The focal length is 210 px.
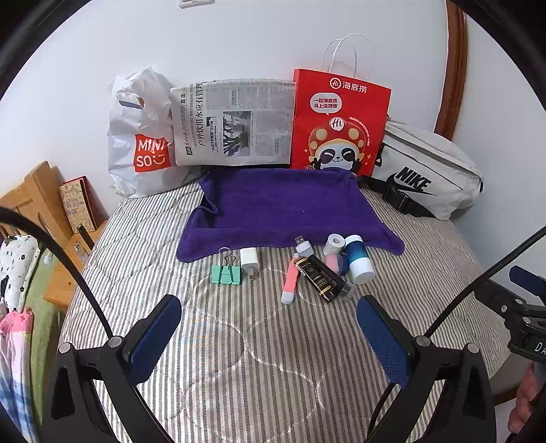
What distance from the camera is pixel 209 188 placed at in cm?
40.6

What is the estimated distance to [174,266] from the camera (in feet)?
1.01

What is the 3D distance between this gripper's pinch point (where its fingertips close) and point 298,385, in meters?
0.15

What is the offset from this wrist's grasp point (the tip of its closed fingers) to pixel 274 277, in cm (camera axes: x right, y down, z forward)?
(0.9, 2.5, 17.3)

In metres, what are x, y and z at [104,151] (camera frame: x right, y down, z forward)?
(-0.527, -0.273, 0.472)

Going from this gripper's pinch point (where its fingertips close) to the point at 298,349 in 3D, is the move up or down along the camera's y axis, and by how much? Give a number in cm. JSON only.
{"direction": "down", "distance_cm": 10.2}

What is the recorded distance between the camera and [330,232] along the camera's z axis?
1.079 feet

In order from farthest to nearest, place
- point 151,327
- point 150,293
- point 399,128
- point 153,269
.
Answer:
point 399,128
point 153,269
point 150,293
point 151,327

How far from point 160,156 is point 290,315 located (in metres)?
0.38

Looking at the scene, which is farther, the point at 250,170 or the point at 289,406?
the point at 250,170

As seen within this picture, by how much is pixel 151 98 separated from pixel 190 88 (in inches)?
3.92

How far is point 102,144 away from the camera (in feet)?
1.49

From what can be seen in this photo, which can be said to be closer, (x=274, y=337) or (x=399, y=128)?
(x=274, y=337)

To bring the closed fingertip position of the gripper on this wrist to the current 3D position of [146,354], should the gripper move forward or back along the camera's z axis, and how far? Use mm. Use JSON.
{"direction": "back", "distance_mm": 65}

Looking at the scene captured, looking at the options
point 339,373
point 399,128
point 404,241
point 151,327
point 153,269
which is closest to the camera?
point 151,327

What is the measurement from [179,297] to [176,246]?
102mm

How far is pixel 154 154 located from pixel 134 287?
26.2 cm

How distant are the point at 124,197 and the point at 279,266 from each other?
43.0cm

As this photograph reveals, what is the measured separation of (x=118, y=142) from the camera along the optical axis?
339mm

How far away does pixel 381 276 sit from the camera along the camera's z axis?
0.30 metres

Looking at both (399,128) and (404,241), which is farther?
(399,128)

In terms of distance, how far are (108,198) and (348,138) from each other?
796 millimetres

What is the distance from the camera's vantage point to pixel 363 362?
8.19 inches

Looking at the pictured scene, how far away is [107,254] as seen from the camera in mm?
316

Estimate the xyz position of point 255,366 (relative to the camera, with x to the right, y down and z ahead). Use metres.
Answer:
(-0.016, 0.151, 0.209)

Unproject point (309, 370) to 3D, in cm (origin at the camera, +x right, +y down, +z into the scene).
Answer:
(4.7, 15.7, 20.6)

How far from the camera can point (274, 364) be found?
0.694 ft
